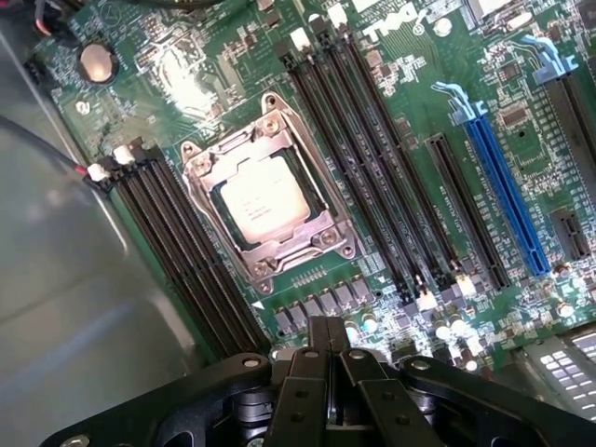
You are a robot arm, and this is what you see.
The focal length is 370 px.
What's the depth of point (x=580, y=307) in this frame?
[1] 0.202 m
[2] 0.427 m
[1] 0.202 m
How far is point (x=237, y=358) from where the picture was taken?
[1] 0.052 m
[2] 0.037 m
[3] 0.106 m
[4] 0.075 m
[3] 0.106 m
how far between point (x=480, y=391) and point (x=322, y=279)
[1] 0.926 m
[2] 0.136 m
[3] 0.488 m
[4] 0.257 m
[2] 0.136 m
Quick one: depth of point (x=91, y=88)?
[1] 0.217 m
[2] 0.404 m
[1] 0.217 m
